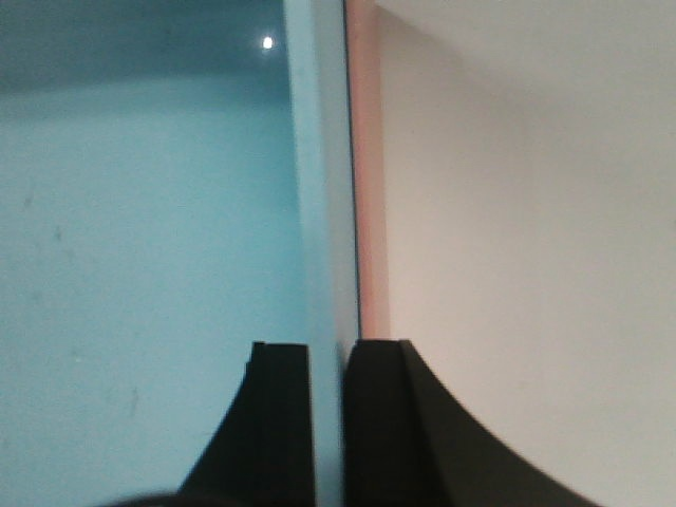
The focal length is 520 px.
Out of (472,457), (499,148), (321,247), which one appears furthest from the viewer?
(499,148)

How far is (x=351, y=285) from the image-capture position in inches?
6.09

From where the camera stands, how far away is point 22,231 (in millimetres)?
228

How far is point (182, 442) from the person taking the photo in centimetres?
22.7

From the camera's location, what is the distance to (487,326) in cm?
24.3

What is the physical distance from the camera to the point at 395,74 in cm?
25.2

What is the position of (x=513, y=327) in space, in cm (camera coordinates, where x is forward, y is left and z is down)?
(24.1, -8.2, 4.2)

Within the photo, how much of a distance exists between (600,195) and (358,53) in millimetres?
121

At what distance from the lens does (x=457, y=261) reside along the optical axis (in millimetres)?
244

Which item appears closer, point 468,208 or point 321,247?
point 321,247

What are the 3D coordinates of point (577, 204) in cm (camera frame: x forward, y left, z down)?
(23.2, -10.7, -1.4)

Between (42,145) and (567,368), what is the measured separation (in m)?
0.249

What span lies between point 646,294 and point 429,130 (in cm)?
12.0

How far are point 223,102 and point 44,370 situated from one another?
139 mm

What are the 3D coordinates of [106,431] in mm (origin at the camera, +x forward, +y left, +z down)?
(227, 98, 84)

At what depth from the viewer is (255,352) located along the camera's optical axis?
107mm

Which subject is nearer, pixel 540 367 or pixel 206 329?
pixel 206 329

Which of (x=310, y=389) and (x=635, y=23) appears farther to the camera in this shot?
(x=635, y=23)

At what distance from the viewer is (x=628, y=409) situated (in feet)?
0.781

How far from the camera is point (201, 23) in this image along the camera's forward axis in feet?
0.697

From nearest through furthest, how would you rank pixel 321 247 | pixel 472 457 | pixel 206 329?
pixel 472 457
pixel 321 247
pixel 206 329

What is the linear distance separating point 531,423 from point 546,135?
0.131 m
